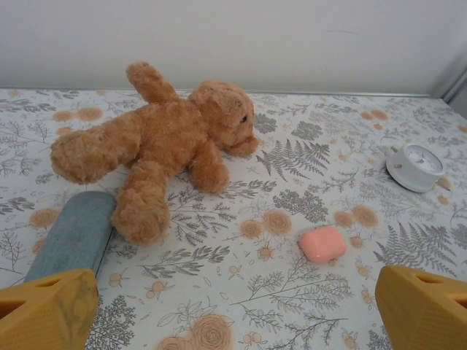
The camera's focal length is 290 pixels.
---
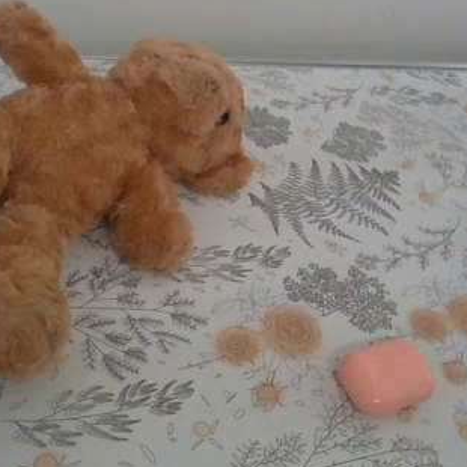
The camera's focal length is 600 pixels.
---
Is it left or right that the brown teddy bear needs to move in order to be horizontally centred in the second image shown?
Right
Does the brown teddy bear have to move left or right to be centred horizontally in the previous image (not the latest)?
Right
